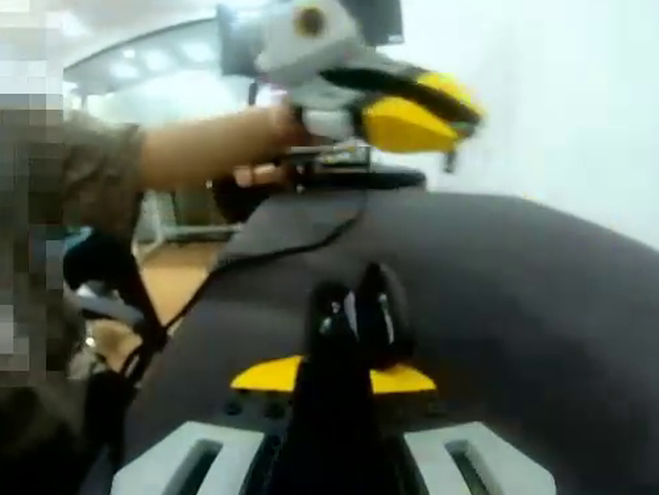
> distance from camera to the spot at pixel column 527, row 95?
About 21.3 inches from the camera.
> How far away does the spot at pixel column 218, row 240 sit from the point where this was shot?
About 103.9 inches.
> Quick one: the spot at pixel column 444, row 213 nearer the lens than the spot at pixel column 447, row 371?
No
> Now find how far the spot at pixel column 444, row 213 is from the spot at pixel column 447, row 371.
Straight line: 14.9 inches.
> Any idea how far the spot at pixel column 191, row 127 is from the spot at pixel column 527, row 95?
Looks like 31.9 inches.
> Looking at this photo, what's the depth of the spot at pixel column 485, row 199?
Maybe 23.0 inches.
